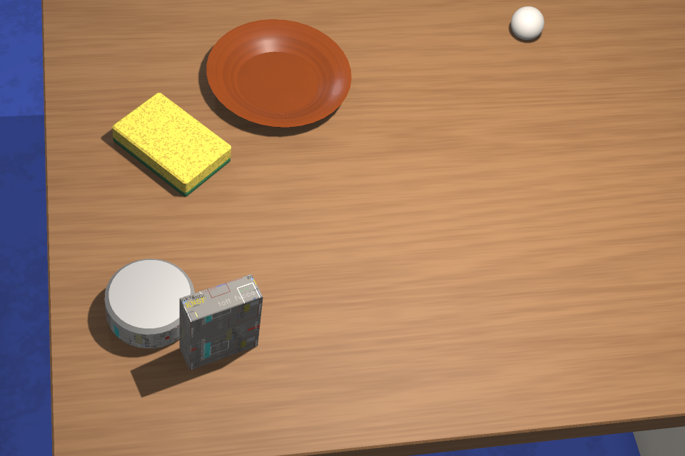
> I'd like to know the distance between the box at <220, 321> and the plate at <278, 73>. A rough figure will do. Tell me briefly.
0.4 meters
> Give the depth of the ball at <527, 23> relative to the camera. A rough figure will do. Answer in a sentence.
Its depth is about 1.4 meters.
> Please estimate how far the sponge at <172, 144> lies from the ball at <527, 23>. A rough figure will do. Tell me briefly.
0.5 meters or so.
> Determine the distance from pixel <512, 452> to pixel <249, 209>. A rough figure will do. Tell me briefly.
Looks like 0.8 meters.
> Between the sponge at <172, 144> and the box at <220, 321>, which is nearer the lens? Tell me briefly.
The box, it seems.
> Depth of the plate at <278, 73> from the viewer? A rough figure will do. Tell me briefly.
Roughly 1.3 meters from the viewpoint.
> depth from camera for pixel <184, 164>
A rough figure will do. Answer in a sentence.
It's roughly 1.2 meters from the lens.
> Please report the distance between the lens and pixel <512, 452>. A rough figure will do. Tell me briefly.
Somewhere near 1.9 meters.
